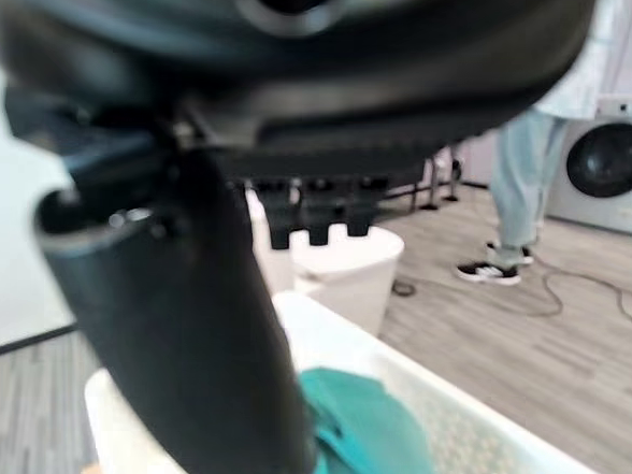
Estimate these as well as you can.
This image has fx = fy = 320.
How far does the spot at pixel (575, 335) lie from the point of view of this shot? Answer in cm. 100.2
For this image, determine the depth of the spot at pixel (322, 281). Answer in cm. 84.4
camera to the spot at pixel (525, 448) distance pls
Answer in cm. 26.0
